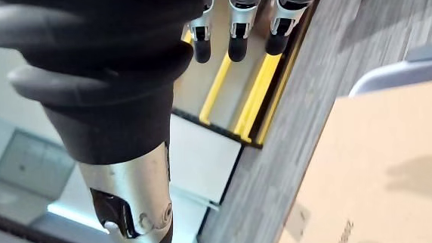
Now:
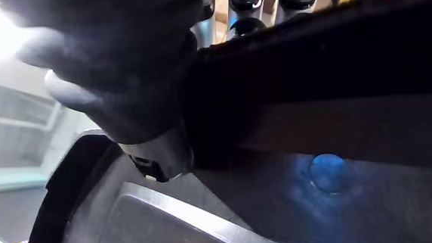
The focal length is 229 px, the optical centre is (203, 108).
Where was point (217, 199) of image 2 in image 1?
out of view
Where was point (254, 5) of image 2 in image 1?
on the gripper
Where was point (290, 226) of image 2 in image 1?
out of view
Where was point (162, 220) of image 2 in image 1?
out of view
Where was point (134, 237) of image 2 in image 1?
out of view
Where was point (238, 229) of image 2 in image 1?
out of view
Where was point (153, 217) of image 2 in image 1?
out of view
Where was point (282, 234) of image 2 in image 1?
out of view
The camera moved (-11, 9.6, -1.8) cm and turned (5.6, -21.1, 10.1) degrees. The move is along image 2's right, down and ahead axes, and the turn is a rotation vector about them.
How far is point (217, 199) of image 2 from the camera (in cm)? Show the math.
Match in image 1: out of view, so can't triangulate
Estimated depth ~ 10.7 cm
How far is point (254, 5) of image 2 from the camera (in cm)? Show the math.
Match in image 1: it moves with the camera, so can't triangulate
Estimated depth ~ 12.8 cm
